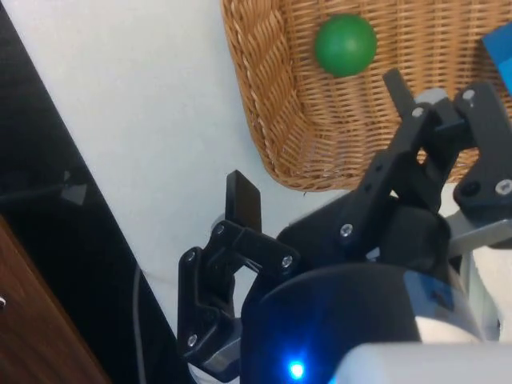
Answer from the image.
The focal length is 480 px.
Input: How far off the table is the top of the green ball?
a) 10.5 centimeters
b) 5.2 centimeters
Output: b) 5.2 centimeters
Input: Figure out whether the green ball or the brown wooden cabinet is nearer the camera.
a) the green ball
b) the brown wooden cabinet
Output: a) the green ball
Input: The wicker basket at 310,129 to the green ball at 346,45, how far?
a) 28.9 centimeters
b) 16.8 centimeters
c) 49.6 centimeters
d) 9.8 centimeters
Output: d) 9.8 centimeters
